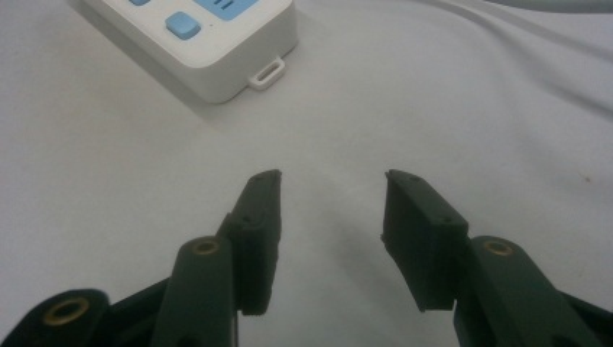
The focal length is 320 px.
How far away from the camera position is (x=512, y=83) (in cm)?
16.3

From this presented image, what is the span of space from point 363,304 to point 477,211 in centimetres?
6.4

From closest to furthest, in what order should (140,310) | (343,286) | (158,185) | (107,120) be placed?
1. (140,310)
2. (343,286)
3. (158,185)
4. (107,120)

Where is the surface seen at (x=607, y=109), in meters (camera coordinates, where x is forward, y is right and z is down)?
(0.152, 0.147, -0.031)

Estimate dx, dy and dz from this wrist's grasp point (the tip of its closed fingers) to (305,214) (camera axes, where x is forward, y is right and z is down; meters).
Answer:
(0.029, -0.009, 0.012)

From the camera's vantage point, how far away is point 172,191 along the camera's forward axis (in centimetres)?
15.2

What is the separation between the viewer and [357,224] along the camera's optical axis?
138 mm

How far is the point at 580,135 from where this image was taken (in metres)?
0.147

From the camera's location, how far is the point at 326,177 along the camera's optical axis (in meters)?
0.149

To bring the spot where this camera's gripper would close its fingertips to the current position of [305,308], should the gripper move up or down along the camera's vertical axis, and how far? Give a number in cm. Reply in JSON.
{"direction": "down", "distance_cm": 4.7}

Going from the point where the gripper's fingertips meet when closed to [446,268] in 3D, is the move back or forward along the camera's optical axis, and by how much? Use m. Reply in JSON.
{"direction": "back", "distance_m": 0.041}

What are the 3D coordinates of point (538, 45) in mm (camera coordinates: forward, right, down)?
(173, 129, -71)

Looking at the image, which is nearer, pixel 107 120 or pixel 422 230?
pixel 422 230

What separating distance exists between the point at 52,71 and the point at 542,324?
25.8cm

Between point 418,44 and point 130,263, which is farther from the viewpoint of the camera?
point 418,44

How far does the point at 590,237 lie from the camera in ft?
0.419

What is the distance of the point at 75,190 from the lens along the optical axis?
15.6 cm

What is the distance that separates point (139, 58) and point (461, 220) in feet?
0.661

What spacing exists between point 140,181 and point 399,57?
0.154m

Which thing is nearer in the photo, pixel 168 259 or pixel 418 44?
pixel 168 259

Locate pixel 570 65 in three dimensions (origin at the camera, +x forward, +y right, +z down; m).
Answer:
(0.165, 0.140, -0.057)

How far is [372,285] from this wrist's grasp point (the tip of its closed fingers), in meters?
0.045

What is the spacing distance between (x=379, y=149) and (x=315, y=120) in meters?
0.036

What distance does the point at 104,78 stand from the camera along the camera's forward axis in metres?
0.188

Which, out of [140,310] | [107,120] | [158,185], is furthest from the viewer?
[107,120]

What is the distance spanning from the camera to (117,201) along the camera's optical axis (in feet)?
0.496

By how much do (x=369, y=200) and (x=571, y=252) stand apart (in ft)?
0.272
